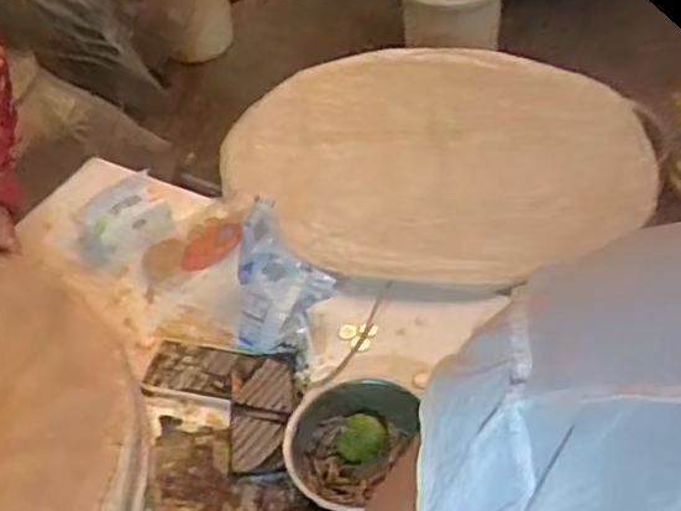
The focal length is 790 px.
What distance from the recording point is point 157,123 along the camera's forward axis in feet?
7.585

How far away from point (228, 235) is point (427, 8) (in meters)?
1.646

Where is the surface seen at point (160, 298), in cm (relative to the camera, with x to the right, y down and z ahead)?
(-24.8, 5.9, 108.9)

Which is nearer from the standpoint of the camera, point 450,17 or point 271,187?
point 271,187

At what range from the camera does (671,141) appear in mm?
1768

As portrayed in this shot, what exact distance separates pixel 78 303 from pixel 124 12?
1.297m

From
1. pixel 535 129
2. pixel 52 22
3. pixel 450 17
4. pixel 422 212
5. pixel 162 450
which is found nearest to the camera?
pixel 162 450

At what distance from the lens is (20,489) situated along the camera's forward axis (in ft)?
2.755

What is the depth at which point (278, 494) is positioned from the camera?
0.847 m

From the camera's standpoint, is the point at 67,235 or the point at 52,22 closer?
the point at 67,235

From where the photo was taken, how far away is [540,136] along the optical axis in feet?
4.298

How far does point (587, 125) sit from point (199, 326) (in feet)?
2.395

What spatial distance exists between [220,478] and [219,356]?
0.560 ft

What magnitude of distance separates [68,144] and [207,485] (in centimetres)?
145.0

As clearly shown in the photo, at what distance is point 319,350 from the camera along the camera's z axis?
3.246 feet

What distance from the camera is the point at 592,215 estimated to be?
1149 mm

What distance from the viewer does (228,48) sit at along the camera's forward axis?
269.1 centimetres

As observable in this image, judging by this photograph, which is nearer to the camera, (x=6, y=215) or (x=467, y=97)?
(x=6, y=215)

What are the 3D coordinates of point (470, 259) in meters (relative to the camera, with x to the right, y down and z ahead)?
(0.175, 0.005, 1.062)

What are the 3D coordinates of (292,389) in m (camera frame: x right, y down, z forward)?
(-0.060, 0.165, 0.979)

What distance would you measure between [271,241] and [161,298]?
0.190 m

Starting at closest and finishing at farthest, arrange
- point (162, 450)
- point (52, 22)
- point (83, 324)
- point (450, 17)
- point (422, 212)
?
1. point (162, 450)
2. point (83, 324)
3. point (422, 212)
4. point (52, 22)
5. point (450, 17)

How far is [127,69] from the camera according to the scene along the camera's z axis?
220.3 cm
